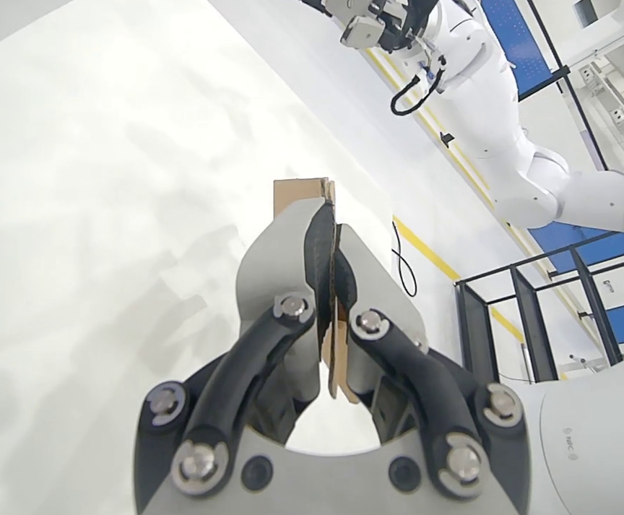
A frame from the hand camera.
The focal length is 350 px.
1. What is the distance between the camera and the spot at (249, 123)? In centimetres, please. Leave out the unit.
49.3
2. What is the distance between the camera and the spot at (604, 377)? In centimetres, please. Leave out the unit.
44.1
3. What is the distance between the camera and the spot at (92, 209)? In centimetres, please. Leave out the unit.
30.5
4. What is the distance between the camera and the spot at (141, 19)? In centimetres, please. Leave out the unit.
40.6
